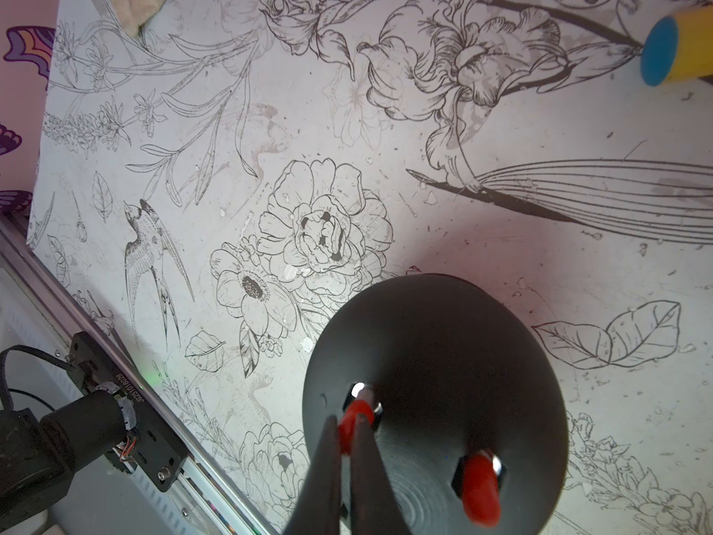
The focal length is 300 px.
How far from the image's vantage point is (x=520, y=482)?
9.9 cm

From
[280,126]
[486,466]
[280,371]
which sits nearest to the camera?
[486,466]

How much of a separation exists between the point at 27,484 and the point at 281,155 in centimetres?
33.6

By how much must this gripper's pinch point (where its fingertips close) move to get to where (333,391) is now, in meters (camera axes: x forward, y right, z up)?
(0.022, -0.006, 0.004)

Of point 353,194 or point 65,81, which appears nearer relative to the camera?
point 353,194

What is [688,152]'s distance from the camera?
0.151m

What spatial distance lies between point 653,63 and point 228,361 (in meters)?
0.338

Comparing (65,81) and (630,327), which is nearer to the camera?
(630,327)

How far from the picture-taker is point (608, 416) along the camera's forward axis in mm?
182

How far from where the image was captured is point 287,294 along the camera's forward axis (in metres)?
0.245

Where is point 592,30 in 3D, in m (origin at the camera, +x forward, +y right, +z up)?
(0.154, 0.118, 0.111)

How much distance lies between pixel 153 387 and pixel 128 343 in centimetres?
5.5

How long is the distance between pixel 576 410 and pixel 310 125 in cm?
24.1

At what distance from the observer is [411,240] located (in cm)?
20.3

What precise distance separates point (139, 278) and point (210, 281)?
0.101 metres

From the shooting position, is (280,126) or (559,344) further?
(280,126)

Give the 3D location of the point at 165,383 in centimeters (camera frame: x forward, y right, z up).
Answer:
(32.2, -20.9, -11.8)

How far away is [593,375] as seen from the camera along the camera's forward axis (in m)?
0.181

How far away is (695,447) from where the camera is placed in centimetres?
17.0

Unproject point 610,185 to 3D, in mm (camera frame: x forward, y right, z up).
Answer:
(163, 132, 40)

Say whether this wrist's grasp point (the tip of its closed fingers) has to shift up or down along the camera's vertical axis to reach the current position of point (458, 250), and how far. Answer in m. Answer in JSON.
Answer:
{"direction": "up", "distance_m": 0.059}

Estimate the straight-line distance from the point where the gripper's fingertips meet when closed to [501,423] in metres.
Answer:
0.050

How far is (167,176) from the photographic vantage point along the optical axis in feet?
0.884

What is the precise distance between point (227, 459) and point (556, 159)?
1.204 feet

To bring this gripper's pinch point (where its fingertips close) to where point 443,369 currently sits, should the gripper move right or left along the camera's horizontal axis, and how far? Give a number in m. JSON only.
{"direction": "right", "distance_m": 0.033}

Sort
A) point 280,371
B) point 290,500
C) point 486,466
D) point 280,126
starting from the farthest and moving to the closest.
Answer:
point 290,500 > point 280,371 > point 280,126 > point 486,466

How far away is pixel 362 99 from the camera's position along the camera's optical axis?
0.198 meters
